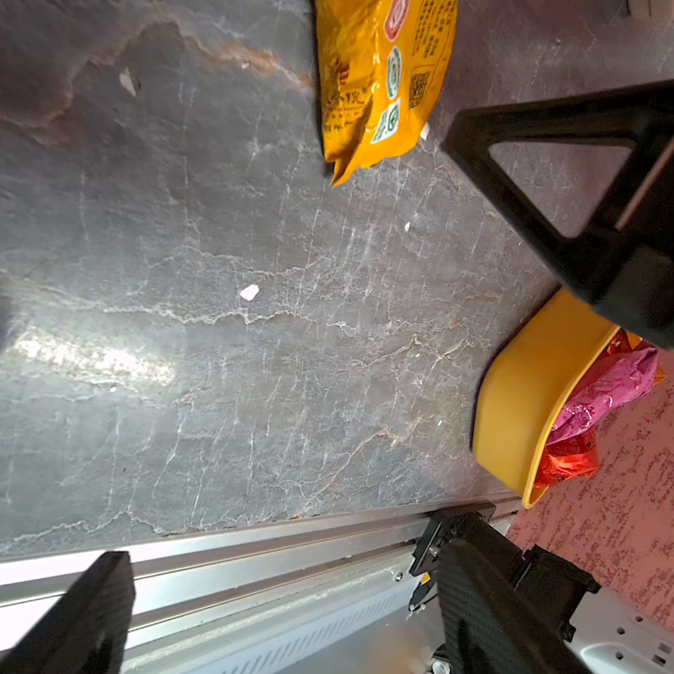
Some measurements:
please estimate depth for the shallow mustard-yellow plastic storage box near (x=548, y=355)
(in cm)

Roughly 35.8 cm.

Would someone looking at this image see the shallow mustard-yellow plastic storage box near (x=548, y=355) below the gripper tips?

No.

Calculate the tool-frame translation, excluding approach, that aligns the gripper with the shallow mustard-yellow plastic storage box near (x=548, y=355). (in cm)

The gripper should go 21.9 cm right and 9.5 cm down.

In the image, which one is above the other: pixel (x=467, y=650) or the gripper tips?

In the image, the gripper tips are above pixel (x=467, y=650).

